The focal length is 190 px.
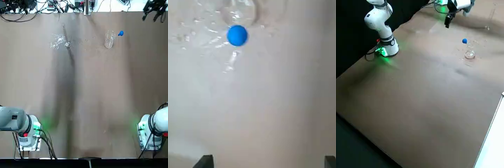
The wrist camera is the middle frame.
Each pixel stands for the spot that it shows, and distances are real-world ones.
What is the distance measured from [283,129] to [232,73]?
22.2 centimetres

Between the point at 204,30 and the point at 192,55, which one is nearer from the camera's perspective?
the point at 204,30

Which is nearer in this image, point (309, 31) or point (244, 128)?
point (309, 31)

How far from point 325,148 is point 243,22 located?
415 millimetres

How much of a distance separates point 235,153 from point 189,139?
0.18m

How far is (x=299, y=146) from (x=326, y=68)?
24.9cm

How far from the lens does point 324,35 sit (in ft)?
1.47

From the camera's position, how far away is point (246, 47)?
53.6 cm

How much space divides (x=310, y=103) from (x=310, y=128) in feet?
0.25

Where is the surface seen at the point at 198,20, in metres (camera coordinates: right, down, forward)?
(-0.146, -0.176, 0.567)

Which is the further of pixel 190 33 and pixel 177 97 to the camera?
pixel 177 97

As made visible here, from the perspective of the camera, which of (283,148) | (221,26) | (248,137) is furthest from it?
(248,137)

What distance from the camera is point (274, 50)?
507mm

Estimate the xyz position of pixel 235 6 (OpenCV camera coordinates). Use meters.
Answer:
(-0.041, -0.198, 0.513)

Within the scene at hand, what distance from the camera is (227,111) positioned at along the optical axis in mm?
621

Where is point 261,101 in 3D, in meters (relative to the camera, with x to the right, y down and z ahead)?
(0.028, 0.052, 0.565)

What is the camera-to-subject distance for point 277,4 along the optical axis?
472mm

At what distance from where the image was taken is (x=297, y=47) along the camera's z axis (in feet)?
1.58

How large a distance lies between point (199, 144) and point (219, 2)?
0.47 metres

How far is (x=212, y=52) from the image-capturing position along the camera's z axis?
0.58 metres

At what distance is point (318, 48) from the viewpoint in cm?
46.2

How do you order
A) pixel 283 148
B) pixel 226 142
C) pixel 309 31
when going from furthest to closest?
1. pixel 226 142
2. pixel 283 148
3. pixel 309 31

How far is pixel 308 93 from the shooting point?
0.50m
